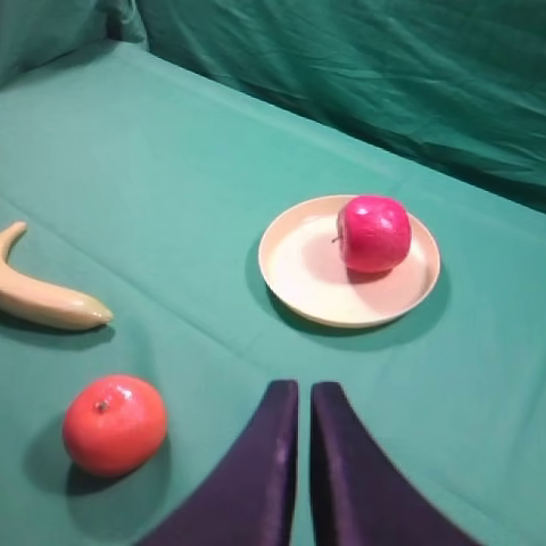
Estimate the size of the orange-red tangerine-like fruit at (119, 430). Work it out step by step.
Physical span ~ 7.2 cm
Edges: (81, 391), (148, 459)
Apparent span = sqrt((148 - 81)**2 + (459 - 391)**2) = 95 px
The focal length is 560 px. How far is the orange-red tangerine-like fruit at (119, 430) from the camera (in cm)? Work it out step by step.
Depth = focal length * physical span / apparent span = 560 * 7.2 / 95 = 42.4 cm
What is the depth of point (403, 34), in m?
0.661
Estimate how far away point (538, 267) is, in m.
0.586
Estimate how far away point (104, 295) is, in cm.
56.7
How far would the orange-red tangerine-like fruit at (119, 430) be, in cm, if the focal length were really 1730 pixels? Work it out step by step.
Depth = focal length * physical span / apparent span = 1730 * 7.2 / 95 = 131.1 cm
